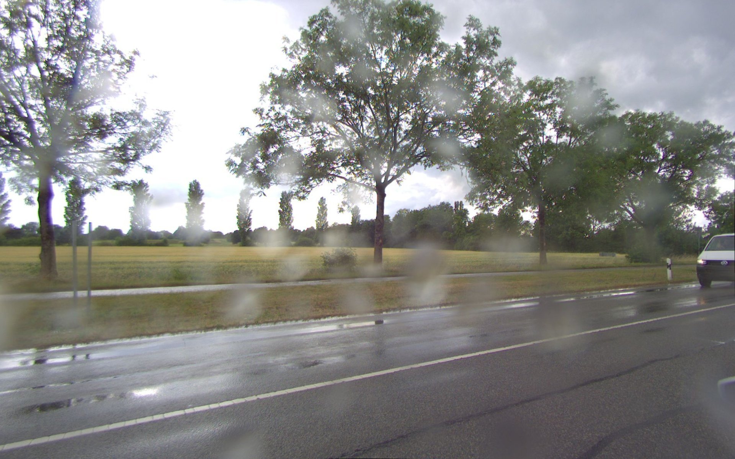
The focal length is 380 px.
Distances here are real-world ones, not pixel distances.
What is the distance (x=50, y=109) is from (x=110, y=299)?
5.77 m

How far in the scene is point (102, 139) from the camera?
15307 millimetres

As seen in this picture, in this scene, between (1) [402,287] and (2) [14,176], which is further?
(2) [14,176]

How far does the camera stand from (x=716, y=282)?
1392 cm

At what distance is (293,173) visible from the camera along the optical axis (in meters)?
17.2

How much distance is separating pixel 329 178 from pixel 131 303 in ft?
28.6

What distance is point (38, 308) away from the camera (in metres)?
8.12

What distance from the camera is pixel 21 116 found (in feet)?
34.8

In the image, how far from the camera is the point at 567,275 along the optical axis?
16800mm

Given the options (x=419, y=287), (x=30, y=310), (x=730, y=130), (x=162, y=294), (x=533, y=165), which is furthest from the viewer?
(x=730, y=130)

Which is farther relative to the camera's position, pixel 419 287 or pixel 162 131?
pixel 162 131

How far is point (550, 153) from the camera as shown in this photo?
68.0 feet

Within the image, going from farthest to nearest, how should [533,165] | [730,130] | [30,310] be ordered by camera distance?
1. [730,130]
2. [533,165]
3. [30,310]

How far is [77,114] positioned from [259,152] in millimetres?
5597

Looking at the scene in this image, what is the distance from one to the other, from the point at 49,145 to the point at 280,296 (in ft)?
26.5

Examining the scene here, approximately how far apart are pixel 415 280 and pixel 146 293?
876 centimetres

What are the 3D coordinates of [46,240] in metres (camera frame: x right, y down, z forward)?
(-11.50, 0.29, 13.39)

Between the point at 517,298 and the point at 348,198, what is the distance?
14.5 m

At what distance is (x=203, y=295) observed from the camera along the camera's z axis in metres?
10.3

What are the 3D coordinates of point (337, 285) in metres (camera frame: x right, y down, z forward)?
(-1.12, 1.72, 12.75)

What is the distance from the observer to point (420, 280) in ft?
46.5

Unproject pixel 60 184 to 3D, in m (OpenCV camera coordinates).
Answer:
(-11.92, -1.75, 14.48)

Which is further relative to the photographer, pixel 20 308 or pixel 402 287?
pixel 402 287
